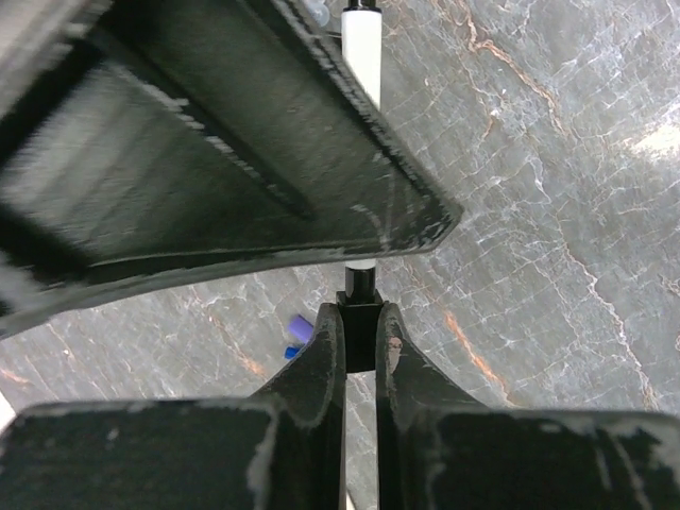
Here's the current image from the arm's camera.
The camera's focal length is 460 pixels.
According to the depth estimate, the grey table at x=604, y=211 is 22.6 centimetres from the camera.
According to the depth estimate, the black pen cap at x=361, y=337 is 11.0 centimetres from the camera.
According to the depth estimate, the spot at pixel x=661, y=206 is 21.5 centimetres from the camera.
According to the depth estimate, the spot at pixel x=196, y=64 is 7.8 centimetres from the camera.
